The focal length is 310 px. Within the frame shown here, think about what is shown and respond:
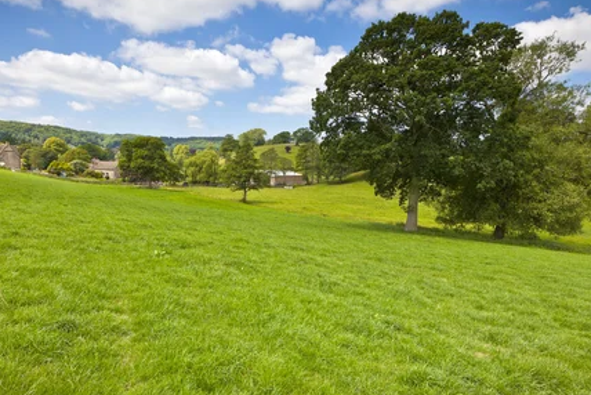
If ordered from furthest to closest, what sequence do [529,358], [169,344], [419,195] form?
1. [419,195]
2. [529,358]
3. [169,344]

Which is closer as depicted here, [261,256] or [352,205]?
[261,256]

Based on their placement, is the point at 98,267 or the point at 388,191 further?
the point at 388,191

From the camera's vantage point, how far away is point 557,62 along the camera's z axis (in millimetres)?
30244

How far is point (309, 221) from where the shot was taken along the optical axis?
3066 cm

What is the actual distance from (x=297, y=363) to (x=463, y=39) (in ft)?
92.6

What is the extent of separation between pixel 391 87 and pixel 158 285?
76.4 feet

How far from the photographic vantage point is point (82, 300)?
5.01m

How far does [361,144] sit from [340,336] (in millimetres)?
21158

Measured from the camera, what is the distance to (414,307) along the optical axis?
23.8 ft

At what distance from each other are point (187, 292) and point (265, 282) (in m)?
2.09

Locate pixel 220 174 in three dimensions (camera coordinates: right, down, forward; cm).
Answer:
(-1568, -430, 6302)

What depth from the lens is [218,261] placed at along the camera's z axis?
899cm

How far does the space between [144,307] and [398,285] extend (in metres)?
6.96

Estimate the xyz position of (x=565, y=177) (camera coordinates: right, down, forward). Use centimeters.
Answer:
(2328, -151, 2827)

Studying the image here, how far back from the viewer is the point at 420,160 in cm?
2544

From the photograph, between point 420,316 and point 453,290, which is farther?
point 453,290

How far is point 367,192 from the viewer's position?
77.5 m

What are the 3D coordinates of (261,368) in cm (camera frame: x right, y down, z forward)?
(-45, 222, 379)

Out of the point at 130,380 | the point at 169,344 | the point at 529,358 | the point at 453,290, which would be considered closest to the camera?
the point at 130,380

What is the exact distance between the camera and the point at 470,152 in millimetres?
24037

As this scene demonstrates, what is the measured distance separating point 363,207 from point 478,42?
120 ft

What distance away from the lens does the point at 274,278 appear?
8077mm
